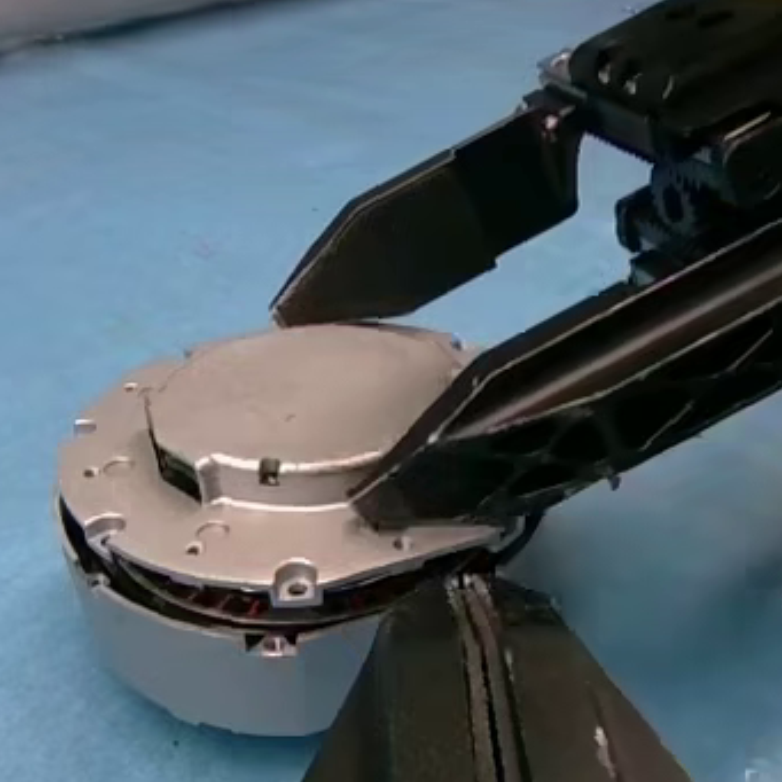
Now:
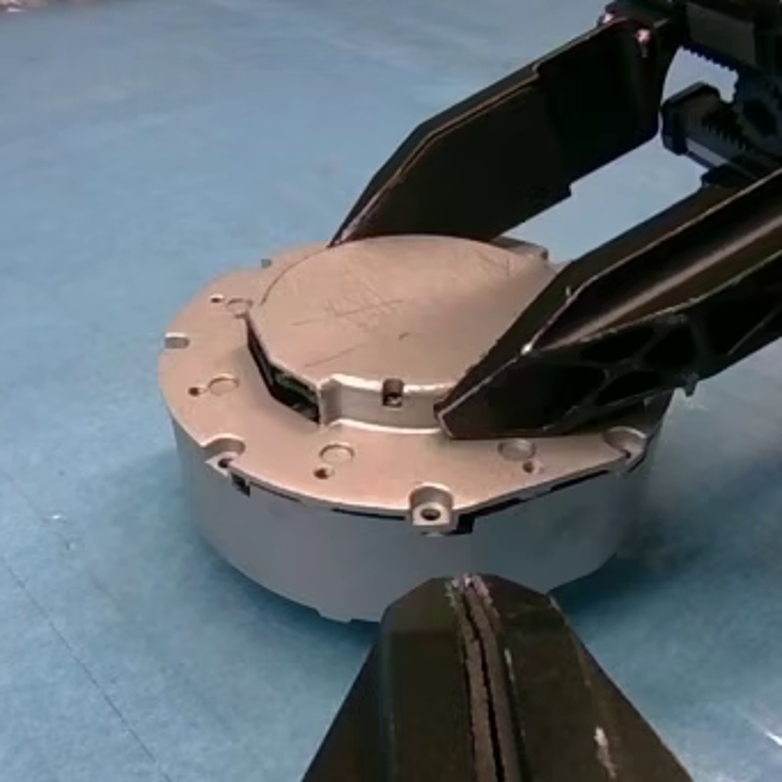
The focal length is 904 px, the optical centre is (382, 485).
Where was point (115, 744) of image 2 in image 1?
out of view
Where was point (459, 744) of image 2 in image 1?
on the gripper
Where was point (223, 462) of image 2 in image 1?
moved
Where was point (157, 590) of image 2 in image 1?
[48, 759]
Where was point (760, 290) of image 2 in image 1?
moved
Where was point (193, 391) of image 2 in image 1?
moved
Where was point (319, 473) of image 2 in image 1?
moved
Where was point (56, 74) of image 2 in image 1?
out of view
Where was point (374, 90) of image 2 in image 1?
[254, 158]
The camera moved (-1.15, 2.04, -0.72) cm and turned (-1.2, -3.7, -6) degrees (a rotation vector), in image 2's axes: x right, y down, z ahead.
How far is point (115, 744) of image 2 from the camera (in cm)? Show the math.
Same point in image 1: out of view, so can't triangulate
Depth ~ 15.1 cm
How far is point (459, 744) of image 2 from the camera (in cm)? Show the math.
Same point in image 1: it moves with the camera, so can't triangulate
Depth ~ 6.8 cm
